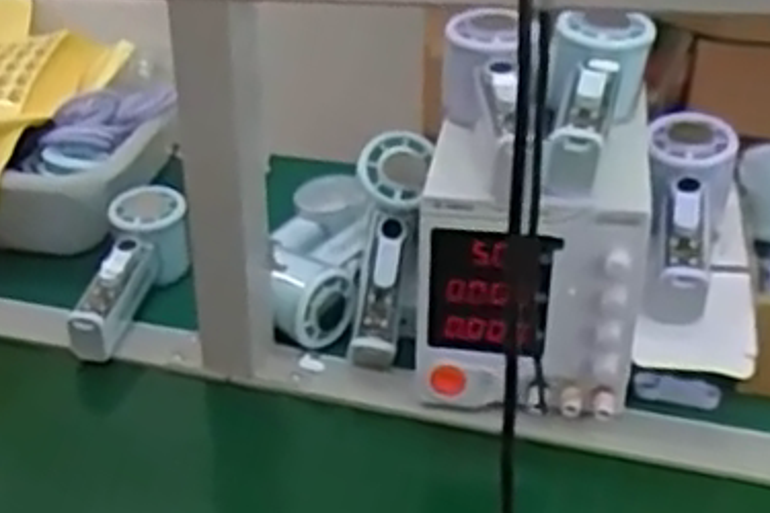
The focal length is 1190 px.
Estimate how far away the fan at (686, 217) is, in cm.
74.5
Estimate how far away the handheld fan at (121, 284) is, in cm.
86.0
